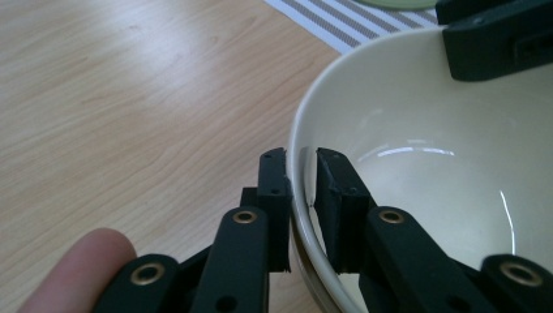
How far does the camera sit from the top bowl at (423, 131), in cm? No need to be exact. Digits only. 17
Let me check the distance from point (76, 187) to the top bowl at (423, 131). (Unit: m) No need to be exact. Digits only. 0.24
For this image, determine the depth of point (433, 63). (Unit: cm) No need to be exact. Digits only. 14
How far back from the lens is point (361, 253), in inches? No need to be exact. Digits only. 3
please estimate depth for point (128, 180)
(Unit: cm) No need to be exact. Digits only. 21
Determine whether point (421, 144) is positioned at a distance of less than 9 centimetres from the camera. No
